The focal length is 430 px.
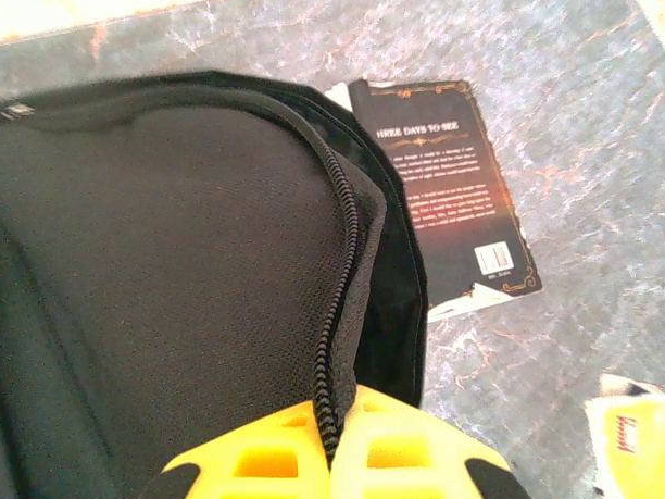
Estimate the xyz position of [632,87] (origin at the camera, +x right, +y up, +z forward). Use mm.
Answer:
(313, 169, 446)

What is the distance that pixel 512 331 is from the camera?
0.361 metres

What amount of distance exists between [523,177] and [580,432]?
224 millimetres

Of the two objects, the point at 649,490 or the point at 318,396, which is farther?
the point at 649,490

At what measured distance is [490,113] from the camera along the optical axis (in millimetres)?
411

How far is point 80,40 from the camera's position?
365 mm

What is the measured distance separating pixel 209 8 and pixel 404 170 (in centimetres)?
23.5

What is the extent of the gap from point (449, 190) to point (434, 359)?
14.5cm

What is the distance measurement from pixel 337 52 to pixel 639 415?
361mm

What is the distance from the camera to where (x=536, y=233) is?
15.25 inches

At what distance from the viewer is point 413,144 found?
1.250 feet

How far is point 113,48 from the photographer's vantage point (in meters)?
0.367

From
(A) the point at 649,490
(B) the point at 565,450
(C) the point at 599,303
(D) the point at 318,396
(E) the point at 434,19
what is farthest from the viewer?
(E) the point at 434,19

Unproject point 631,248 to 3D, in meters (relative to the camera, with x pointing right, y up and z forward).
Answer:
(0.280, 0.001, 0.399)

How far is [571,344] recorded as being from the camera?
36.7cm

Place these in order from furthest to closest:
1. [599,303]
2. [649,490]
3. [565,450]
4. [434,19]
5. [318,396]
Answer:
[434,19] → [599,303] → [565,450] → [649,490] → [318,396]

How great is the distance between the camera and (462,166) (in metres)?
0.385

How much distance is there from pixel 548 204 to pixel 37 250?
0.397 m

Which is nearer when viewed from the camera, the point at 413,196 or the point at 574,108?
the point at 413,196

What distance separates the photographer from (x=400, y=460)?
0.072 m

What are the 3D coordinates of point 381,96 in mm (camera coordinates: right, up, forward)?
(45, 141, 393)

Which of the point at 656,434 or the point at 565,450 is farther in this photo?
the point at 565,450
